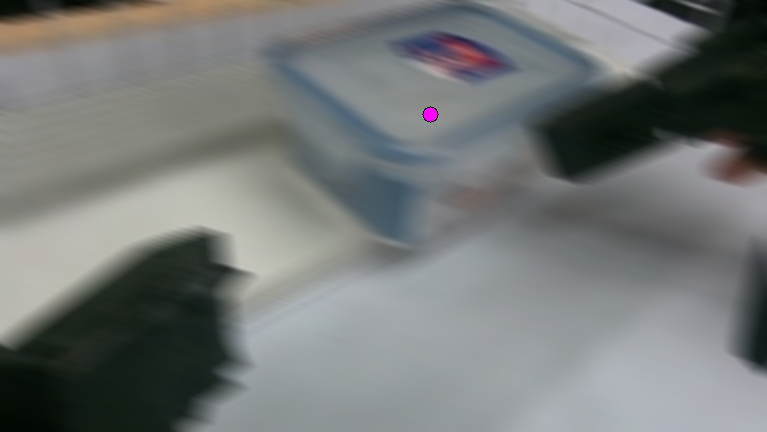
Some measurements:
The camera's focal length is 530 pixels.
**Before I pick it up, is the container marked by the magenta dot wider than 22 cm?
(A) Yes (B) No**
(B) No

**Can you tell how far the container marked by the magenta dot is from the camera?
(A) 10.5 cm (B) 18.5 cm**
(B) 18.5 cm

